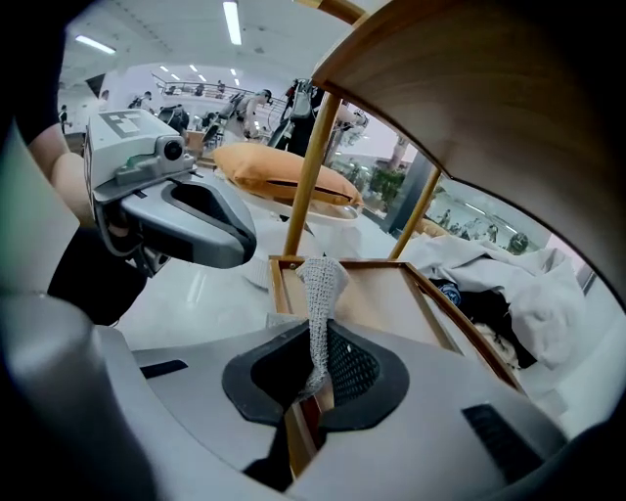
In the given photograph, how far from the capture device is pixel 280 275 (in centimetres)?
16.2

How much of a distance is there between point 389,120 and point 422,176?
78.2 cm

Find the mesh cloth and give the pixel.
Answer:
(322, 285)

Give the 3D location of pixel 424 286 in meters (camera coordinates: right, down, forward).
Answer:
(0.211, 0.074, 0.253)

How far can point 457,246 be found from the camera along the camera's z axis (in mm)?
360

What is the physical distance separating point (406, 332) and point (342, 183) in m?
0.51

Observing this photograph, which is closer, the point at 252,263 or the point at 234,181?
the point at 234,181

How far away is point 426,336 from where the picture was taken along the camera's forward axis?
0.555 ft

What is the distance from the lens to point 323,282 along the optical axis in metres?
0.10

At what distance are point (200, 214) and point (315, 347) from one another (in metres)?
0.12

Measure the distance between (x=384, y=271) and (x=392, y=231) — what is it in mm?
656

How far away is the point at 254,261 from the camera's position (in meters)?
0.59

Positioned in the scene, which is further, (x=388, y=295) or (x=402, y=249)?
(x=402, y=249)

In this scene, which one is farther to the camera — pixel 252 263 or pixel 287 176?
pixel 252 263

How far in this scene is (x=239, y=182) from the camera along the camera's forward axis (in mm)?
268

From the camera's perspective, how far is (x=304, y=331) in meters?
0.09

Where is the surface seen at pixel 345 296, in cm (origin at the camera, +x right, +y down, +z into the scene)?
(3.5, 6.3, 18.7)

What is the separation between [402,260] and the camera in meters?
0.30
